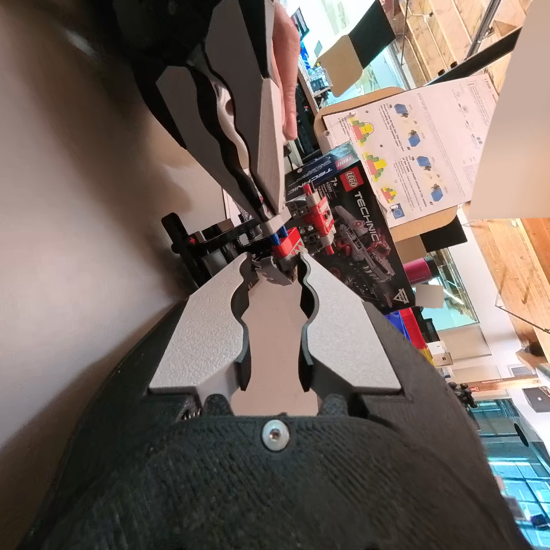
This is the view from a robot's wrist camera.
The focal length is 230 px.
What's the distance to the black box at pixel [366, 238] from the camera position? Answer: I'd estimate 39.5 centimetres.
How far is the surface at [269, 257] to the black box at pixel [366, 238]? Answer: Looks like 30.5 centimetres.
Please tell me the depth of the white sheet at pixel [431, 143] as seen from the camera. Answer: Somewhere near 51.6 centimetres.
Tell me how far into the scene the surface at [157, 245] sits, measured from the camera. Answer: 14.8 centimetres from the camera.
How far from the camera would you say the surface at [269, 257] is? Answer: The camera is 14.0 centimetres from the surface at [269, 257].
